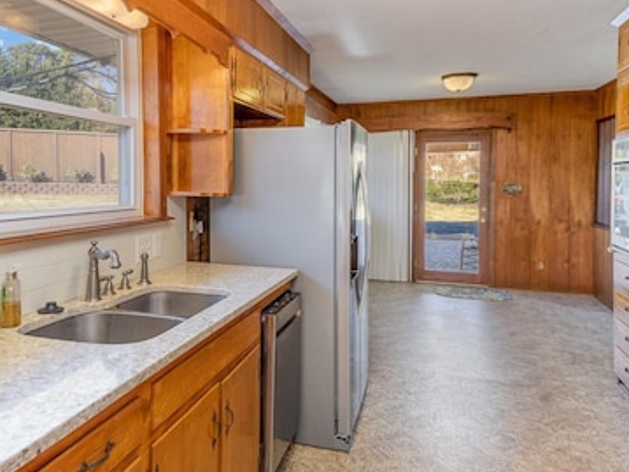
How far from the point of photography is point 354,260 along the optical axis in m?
2.68

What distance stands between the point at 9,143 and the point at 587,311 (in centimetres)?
549

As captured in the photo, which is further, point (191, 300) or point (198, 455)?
point (191, 300)

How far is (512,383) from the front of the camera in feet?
11.2

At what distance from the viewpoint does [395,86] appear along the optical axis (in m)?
5.41

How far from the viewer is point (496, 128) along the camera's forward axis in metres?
6.18

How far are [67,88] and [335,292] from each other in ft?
5.24

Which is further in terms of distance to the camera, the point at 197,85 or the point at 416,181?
the point at 416,181

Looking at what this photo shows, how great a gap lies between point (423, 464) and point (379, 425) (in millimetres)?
388

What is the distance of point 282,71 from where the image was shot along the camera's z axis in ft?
10.6

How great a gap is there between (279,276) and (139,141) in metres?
0.99

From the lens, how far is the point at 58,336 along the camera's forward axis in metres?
1.60

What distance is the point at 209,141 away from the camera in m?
2.43

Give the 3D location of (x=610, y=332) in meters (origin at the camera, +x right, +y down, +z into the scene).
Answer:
(2.67, 0.86, 4.58)

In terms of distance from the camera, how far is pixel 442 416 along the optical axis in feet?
9.58

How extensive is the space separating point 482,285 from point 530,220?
3.34ft

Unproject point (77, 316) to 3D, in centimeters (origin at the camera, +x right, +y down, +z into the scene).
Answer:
(-86, 29, 166)

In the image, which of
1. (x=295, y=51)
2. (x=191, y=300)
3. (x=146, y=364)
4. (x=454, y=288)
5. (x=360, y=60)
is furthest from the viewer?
(x=454, y=288)

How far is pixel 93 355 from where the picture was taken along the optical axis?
4.04ft

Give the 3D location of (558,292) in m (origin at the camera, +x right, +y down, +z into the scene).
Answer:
(2.96, 0.67, 6.10)

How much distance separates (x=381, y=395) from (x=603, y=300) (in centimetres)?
372

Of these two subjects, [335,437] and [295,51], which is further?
[295,51]

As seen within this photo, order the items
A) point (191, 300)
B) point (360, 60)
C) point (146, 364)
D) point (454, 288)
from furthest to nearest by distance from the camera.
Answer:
1. point (454, 288)
2. point (360, 60)
3. point (191, 300)
4. point (146, 364)
